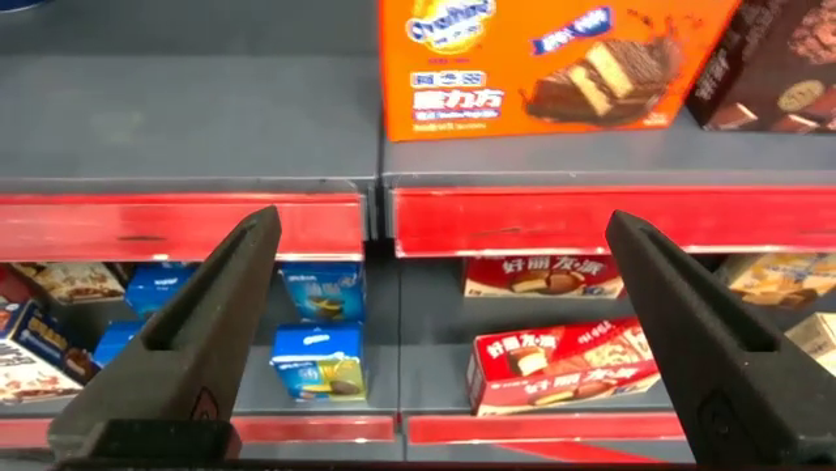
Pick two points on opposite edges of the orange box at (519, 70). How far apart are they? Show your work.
True span ≈ 17.2 cm
Endpoints: (383, 70), (698, 70)
Span in the image = 698 - 383 = 315 px
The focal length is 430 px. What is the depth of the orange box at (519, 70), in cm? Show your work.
Distance from the camera = focal length * true span / span in the image = 430 * 17.2 / 315 = 23.5 cm
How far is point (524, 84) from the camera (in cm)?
23.2
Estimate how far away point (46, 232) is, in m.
0.243
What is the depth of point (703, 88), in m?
0.260
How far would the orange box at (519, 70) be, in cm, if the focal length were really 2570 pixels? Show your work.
Distance from the camera = focal length * true span / span in the image = 2570 * 17.2 / 315 = 140.3 cm
